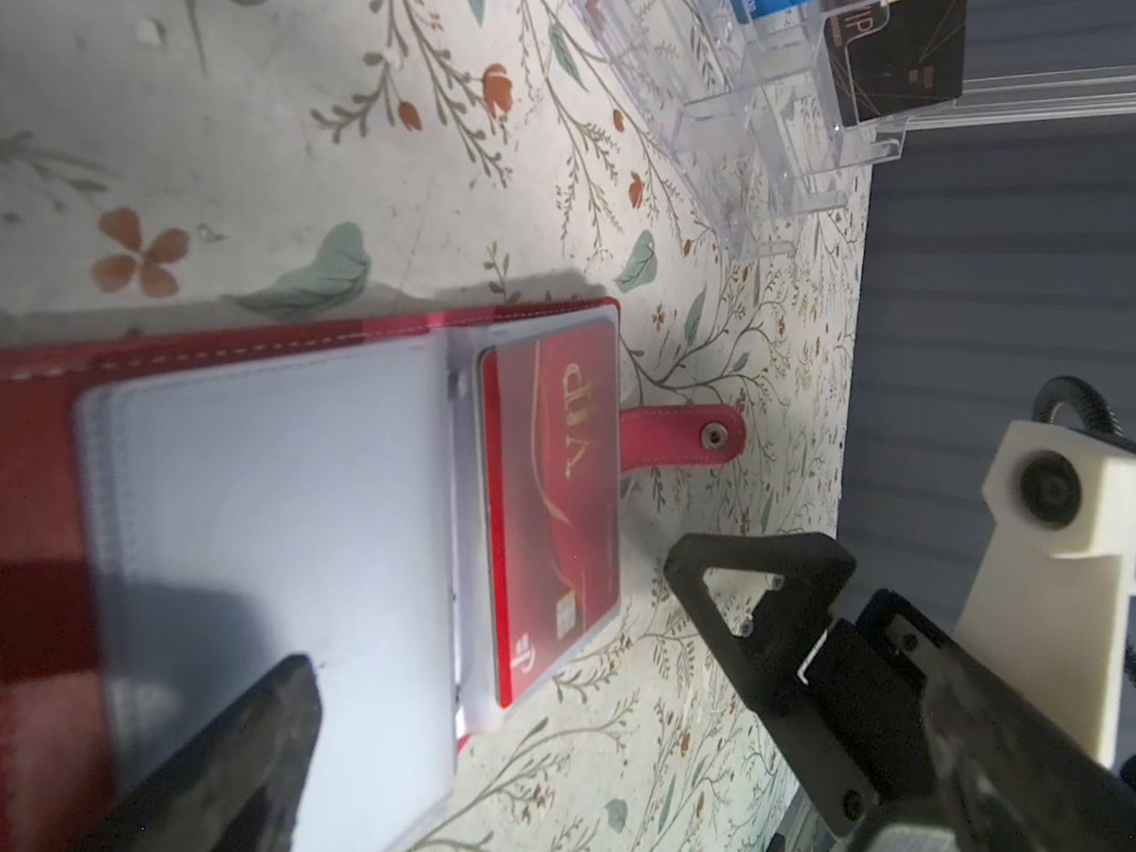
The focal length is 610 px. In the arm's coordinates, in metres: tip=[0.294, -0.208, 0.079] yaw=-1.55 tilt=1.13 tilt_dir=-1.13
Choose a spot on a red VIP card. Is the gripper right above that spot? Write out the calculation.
Red VIP card: pixel (549, 384)
Where the gripper would land: (386, 604)
Gap right in the picture ~ 0.050 m
Gap up in the picture ~ 0.033 m
Picture right, in the arm's axes = (cos(yaw), sin(yaw)) = (cos(-1.55), sin(-1.55)) = (0.021, -1.000)
Picture up, in the arm's axes = (-sin(yaw), cos(yaw)) = (1.000, 0.021)
Move = gap right * picture right + gap up * picture up = 0.050 * (0.021, -1.000) + 0.033 * (1.000, 0.021) = (0.034, -0.049) m
New position = tip + move = (0.294, -0.208) + (0.034, -0.049) = (0.328, -0.257) m
Distance to move = sqrt(0.034**2 + (-0.049)**2) = 0.060 m
Lined up (within 0.02 m)? 0.060 >= 0.02, so no
